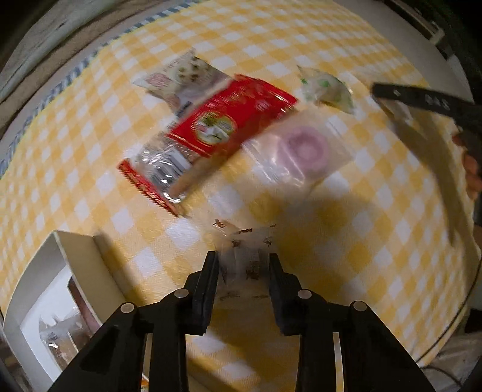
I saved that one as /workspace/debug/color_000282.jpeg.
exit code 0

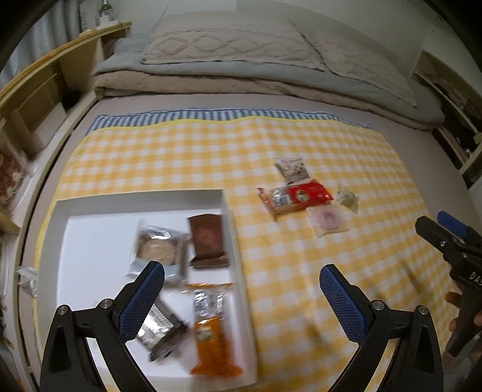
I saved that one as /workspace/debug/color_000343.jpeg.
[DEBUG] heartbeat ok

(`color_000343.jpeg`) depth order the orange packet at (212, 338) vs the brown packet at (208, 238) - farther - the brown packet
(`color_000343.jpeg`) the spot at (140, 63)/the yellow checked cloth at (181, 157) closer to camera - the yellow checked cloth at (181, 157)
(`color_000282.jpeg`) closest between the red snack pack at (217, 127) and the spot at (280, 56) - the red snack pack at (217, 127)
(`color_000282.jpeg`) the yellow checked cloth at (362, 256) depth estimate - 0.126 m
